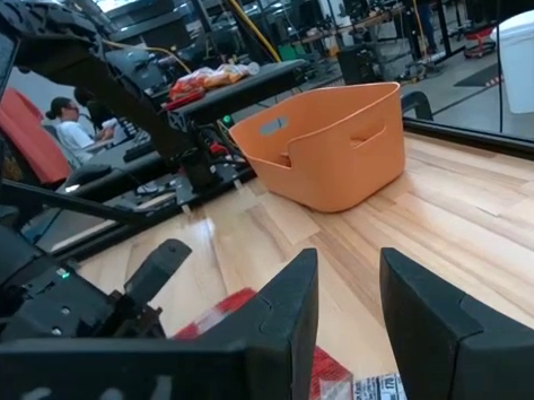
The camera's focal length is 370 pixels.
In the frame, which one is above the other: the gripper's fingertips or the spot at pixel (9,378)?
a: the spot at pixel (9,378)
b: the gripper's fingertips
b
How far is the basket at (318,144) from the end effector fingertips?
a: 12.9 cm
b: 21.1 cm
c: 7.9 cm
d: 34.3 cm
d
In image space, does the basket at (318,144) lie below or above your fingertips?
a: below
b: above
b
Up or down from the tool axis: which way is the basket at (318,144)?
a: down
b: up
a
